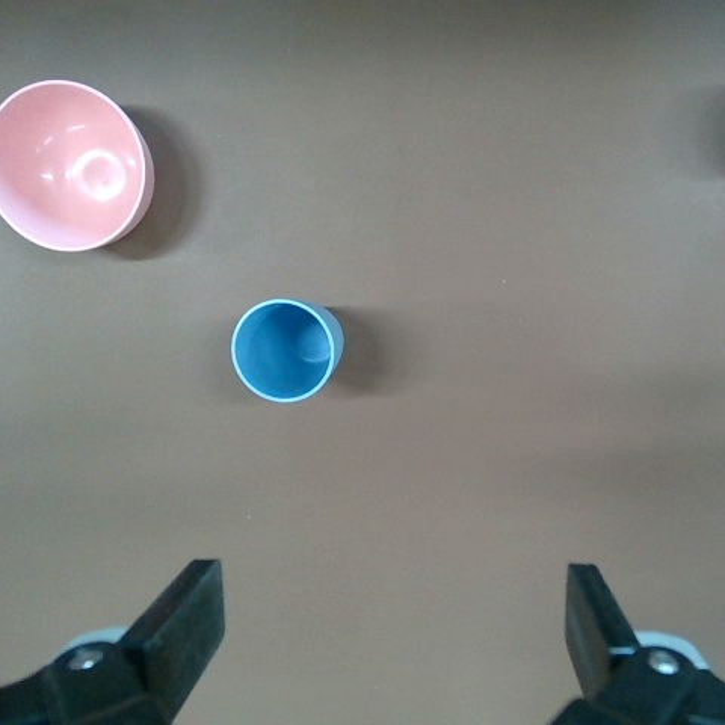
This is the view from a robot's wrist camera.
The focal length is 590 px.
Operator: Is the cup at (289, 340) positioned to the left or right of the gripper in this frame?
Robot: left
Operator: In the tool frame, what's the up/down move from the current aim to the cup at (289, 340)? I need it in centimeters. Number only. Positive means down.
Robot: -3.8
Operator: If the end effector travels 95 cm straight along where it's pointed, does it stop short of the cup at (289, 340)?
Robot: No
